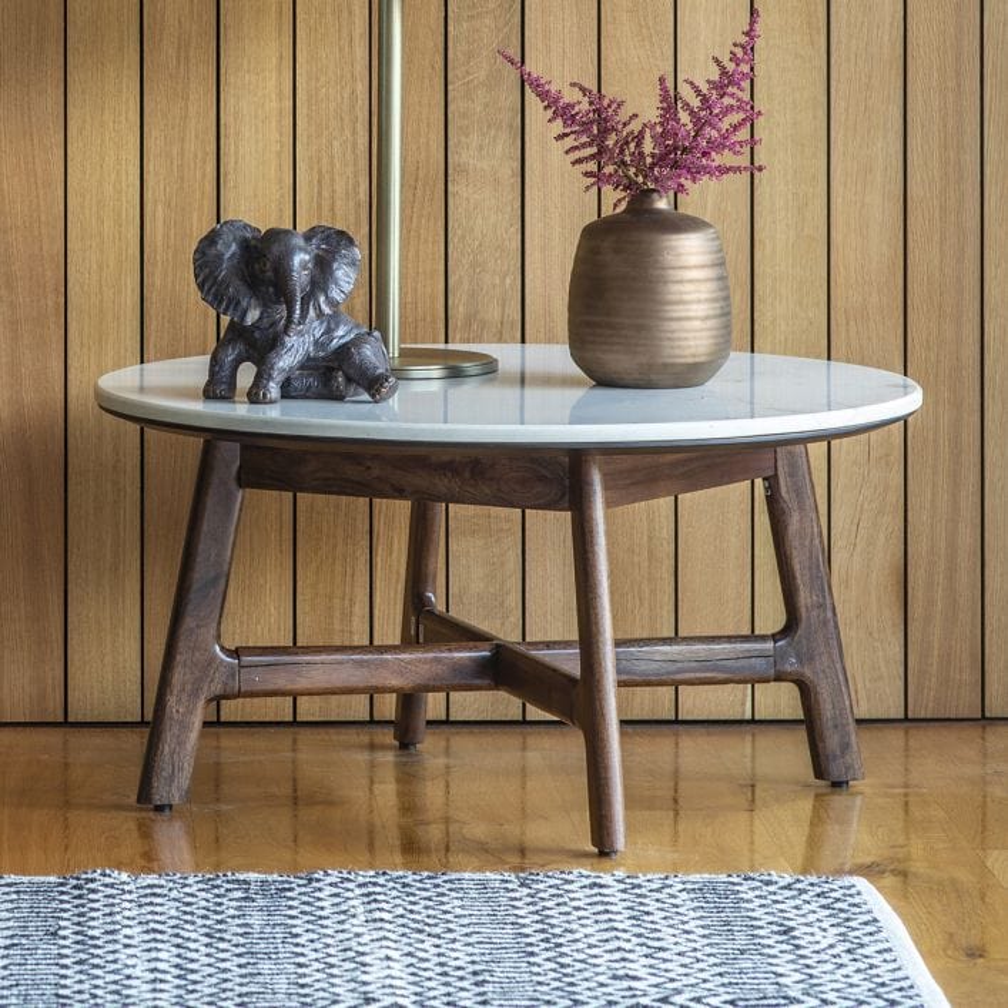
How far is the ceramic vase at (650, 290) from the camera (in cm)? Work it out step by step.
Edges: (648, 192), (648, 388)
Real size: about 18.9 cm
Size in pixels = 388 - 192 = 196 px
Focal length: about 3890 px
Depth = focal length * real size / size in pixels = 3890 * 18.9 / 196 = 375.1 cm
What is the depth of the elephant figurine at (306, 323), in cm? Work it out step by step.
Edges: (203, 386), (396, 386)
Real size: about 18.4 cm
Size in pixels = 396 - 203 = 193 px
Depth = focal length * real size / size in pixels = 3890 * 18.4 / 193 = 370.9 cm
